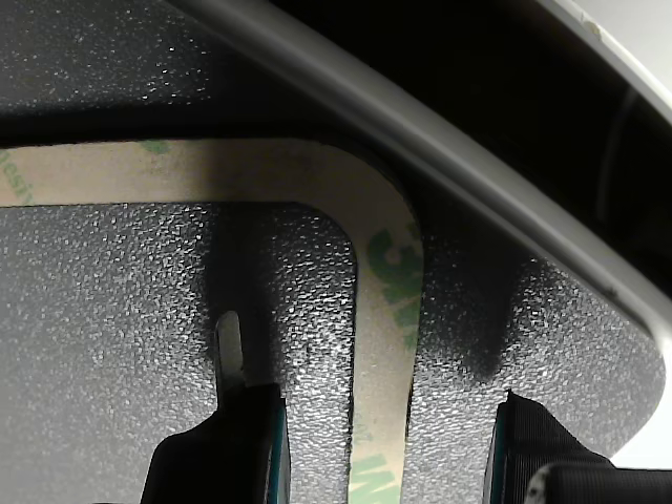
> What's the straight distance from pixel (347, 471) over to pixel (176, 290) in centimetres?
About 5.2 centimetres
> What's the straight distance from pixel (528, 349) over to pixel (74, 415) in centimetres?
About 9.2 centimetres
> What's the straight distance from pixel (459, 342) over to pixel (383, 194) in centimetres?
About 3.5 centimetres
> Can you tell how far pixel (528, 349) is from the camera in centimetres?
About 13.2 centimetres
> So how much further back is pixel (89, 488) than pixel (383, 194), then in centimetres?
About 3.8 centimetres
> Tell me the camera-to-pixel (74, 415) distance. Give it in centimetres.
About 13.8 centimetres
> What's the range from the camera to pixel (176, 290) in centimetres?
About 12.3 centimetres
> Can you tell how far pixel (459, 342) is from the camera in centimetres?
About 13.0 centimetres
